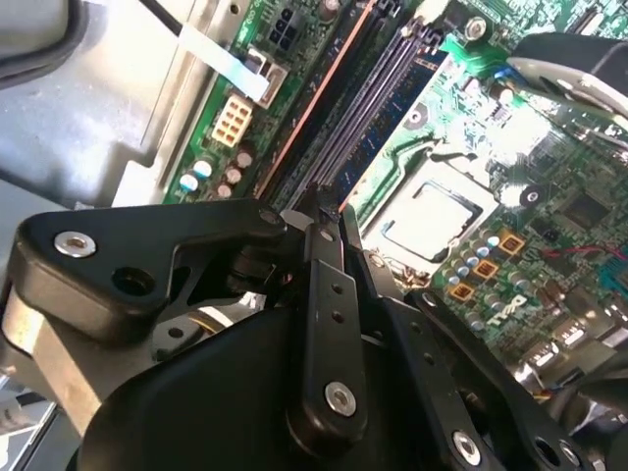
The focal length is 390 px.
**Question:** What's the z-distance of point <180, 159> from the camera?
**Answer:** 185 mm

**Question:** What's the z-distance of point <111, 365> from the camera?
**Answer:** 65 mm

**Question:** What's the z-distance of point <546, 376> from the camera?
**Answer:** 243 mm

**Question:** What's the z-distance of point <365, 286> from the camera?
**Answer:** 113 mm

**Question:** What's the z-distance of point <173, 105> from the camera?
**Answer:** 179 mm

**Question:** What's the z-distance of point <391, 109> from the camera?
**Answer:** 154 mm

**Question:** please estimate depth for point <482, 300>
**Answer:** 227 mm

